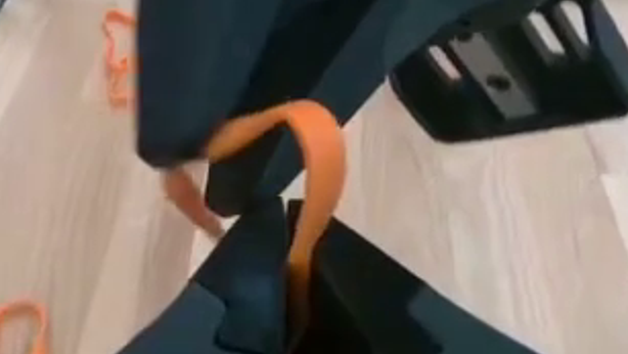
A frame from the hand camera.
I'm wondering how far the surface at (205, 78) is from the surface at (418, 9). (Unit: m) Answer: Close to 0.049 m.
How far apart are the surface at (579, 195) and the surface at (293, 66) in real space, point to point in m? Answer: Around 0.335 m, point to point.
How far is the surface at (385, 93) from me, looking through this camera in m? Answer: 0.453 m or so.
Please determine how far apart the surface at (385, 93) and the surface at (512, 189) are. (Unit: m) Answer: roughly 0.103 m
So how far away from us is the surface at (418, 9) in this picture in m? Answer: It's roughly 0.123 m from the lens.
